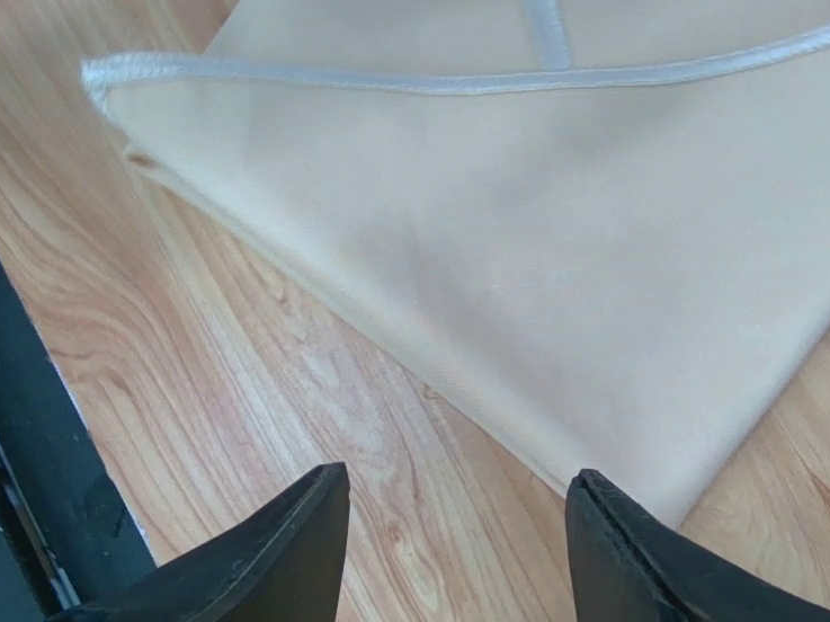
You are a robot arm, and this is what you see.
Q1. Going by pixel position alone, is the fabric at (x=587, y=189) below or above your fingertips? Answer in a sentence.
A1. In the frame, the fabric at (x=587, y=189) is above the fingertips.

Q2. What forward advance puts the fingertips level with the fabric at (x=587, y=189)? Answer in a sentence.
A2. Along where the gripper points, the separation between its tips and the fabric at (x=587, y=189) is 0.133 metres.

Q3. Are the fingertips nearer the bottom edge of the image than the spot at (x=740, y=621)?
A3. Nope.

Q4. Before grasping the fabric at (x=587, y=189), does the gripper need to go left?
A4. nope

